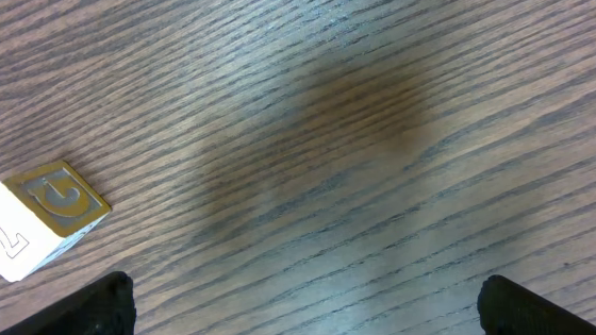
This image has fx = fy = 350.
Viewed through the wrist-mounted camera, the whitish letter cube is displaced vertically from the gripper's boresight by 0.6 centimeters up.
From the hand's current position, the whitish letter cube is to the left.
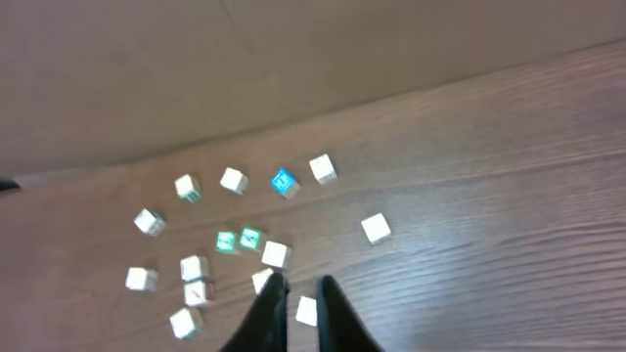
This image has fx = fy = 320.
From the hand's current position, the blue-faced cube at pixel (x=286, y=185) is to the left.
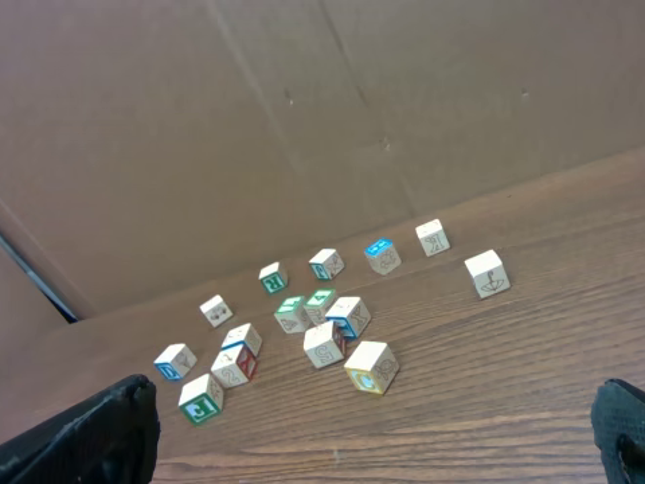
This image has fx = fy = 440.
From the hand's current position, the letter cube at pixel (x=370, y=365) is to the left.
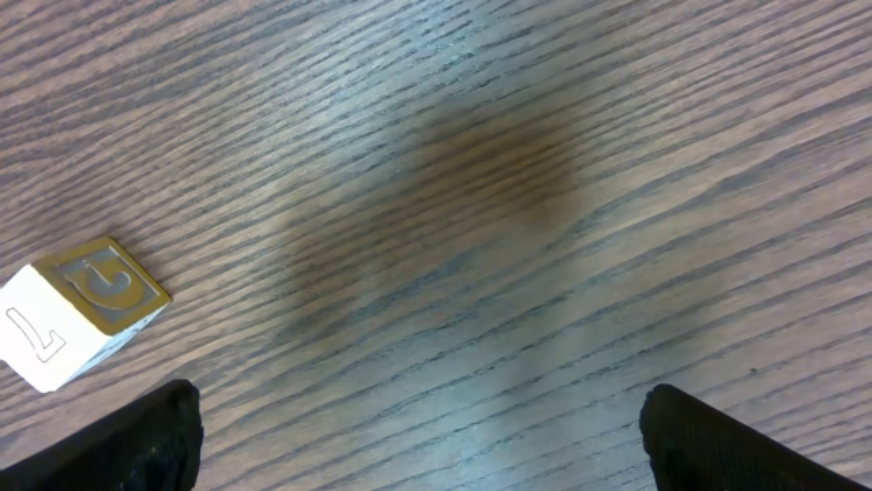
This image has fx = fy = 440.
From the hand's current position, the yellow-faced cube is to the left.
